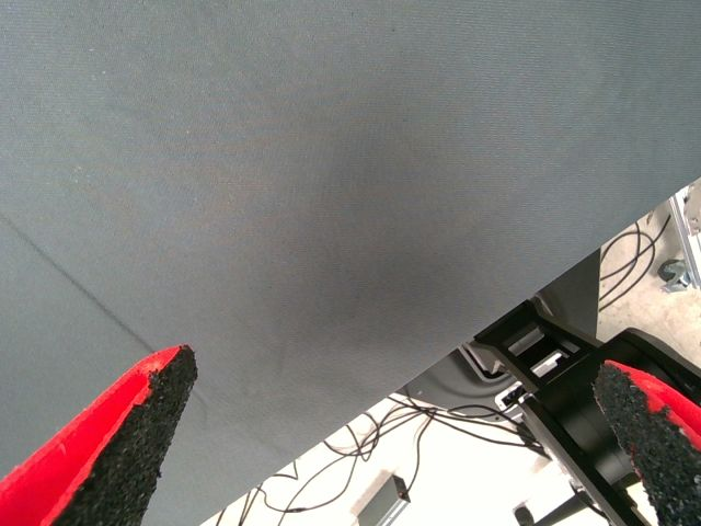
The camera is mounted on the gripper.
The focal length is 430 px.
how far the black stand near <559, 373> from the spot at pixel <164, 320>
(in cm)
Approximately 52.9 cm.
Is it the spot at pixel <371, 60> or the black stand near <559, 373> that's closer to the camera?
It's the spot at pixel <371, 60>.
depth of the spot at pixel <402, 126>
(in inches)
It's about 8.0 in away.
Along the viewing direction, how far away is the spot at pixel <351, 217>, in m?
The spot at pixel <351, 217> sits about 0.212 m away.
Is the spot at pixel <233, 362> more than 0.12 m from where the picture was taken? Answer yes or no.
Yes
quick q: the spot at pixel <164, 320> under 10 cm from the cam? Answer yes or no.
No
